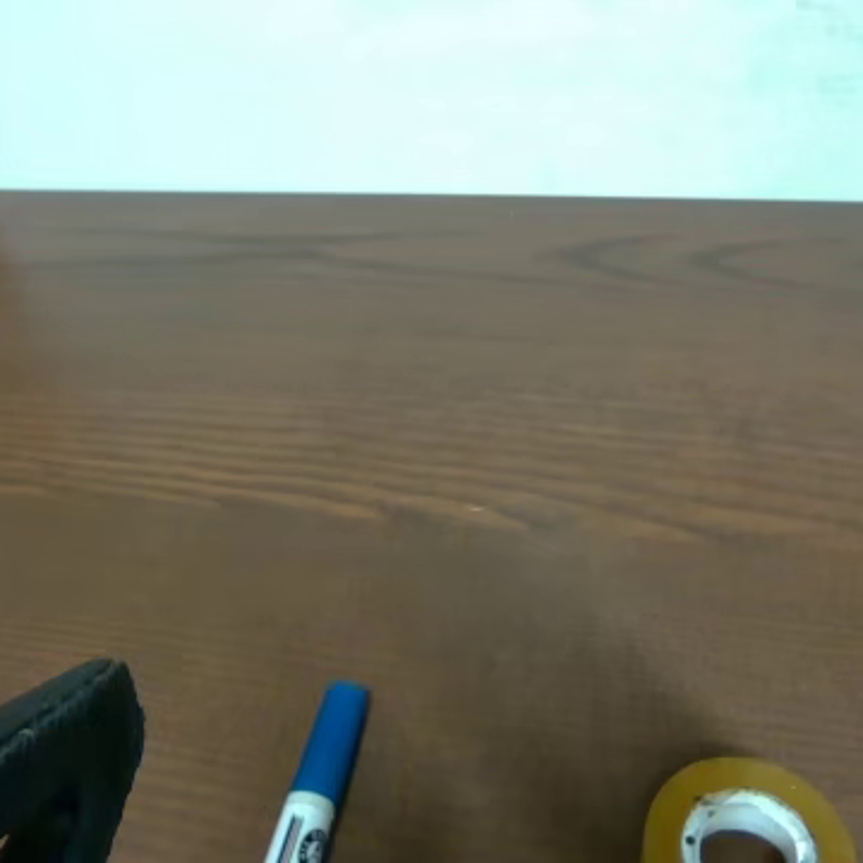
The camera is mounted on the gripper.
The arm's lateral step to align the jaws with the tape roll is 3 in right.
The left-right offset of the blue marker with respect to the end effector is 2 in left.
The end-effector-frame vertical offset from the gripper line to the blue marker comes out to 5 in down.
